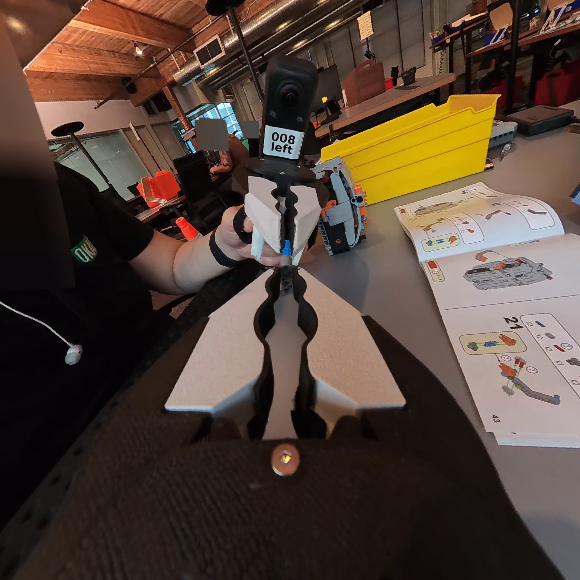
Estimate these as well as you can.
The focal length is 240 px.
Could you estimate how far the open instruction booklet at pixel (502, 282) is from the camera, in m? 0.207 m
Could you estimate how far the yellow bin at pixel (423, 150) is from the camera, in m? 0.394 m
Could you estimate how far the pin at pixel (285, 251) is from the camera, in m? 0.155 m
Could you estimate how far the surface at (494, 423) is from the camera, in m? 0.139 m
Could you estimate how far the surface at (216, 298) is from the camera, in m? 0.350 m
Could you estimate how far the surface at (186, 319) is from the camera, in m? 0.334 m
